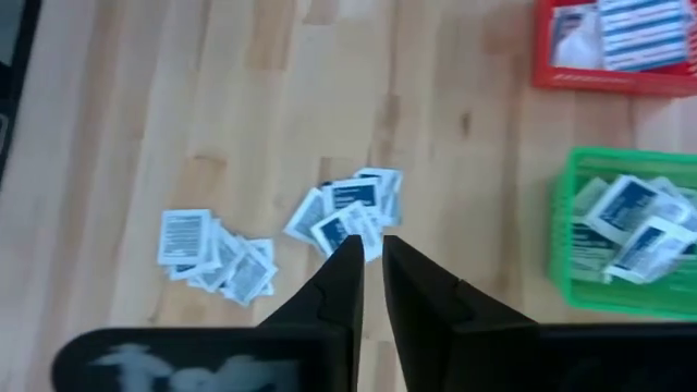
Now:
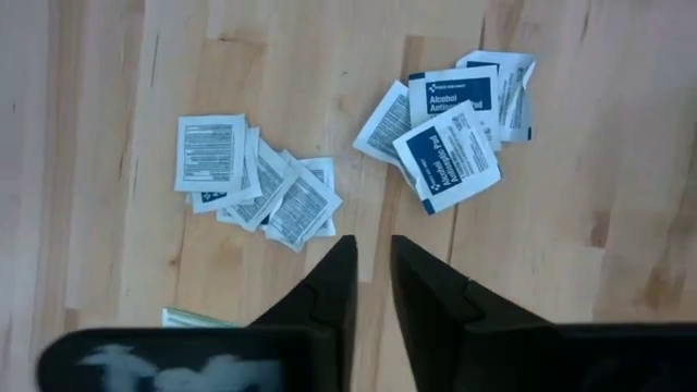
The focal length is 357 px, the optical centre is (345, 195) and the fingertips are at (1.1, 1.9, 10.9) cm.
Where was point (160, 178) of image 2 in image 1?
[145, 255]
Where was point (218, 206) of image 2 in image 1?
[188, 275]
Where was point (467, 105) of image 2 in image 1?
[360, 202]
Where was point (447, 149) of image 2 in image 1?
[347, 232]
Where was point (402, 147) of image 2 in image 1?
[317, 231]
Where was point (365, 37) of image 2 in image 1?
[294, 158]
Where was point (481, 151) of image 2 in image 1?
[370, 233]
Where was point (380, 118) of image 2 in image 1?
[303, 211]
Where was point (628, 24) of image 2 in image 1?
[456, 152]
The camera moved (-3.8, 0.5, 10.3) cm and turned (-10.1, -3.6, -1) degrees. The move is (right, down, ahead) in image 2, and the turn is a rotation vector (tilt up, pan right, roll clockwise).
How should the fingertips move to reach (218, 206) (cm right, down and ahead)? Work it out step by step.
In image 1: (188, 275)
Lens distortion: small
Corrected for the turn = (188, 275) rotated by (10.1, 3.6, 1) degrees = (216, 207)
Shift in x = 216 − 218 = -2 px, too small to triangulate
Estimated depth ≈ 23.0 cm
Right of the camera = (x − centre x) × depth ÷ focal length = (218 − 345) × 23.0 ÷ 357 = -8.2 cm
Down from the camera = (y − centre y) × depth ÷ focal length = (206 − 195) × 23.0 ÷ 357 = 0.7 cm
Offset = (right, down, depth) − fingertips = (-8.2, 0.7, 23.0) − (1.1, 1.9, 10.9) = (-9.3, -1.2, 12.1) cm
Between the fingers? no
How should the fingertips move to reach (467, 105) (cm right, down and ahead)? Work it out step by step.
In image 1: (360, 202)
Lens distortion: small
Corrected for the turn = (360, 202) rotated by (10.1, 3.6, 1) degrees = (383, 139)
Shift in x = 383 − 467 = -84 px
Pixels from centre = 383 − 345 = 38 px
Depth = (focal length × move right − pixels from centre × move ahead) ÷ shift = (357 × (-3.8) − 38 × 10.3) ÷ (-84) = (-1356.6 − 391.4) ÷ (-84) = -1748 ÷ (-84) = 20.8 cm
Right of the camera = (x − centre x) × depth ÷ focal length = (467 − 345) × 20.8 ÷ 357 = 7.1 cm
Down from the camera = (y − centre y) × depth ÷ focal length = (105 − 195) × 20.8 ÷ 357 = -5.2 cm
Offset = (right, down, depth) − fingertips = (7.1, -5.2, 20.8) − (1.1, 1.9, 10.9) = (6.0, -7.1, 9.9) cm
Between the fingers? no
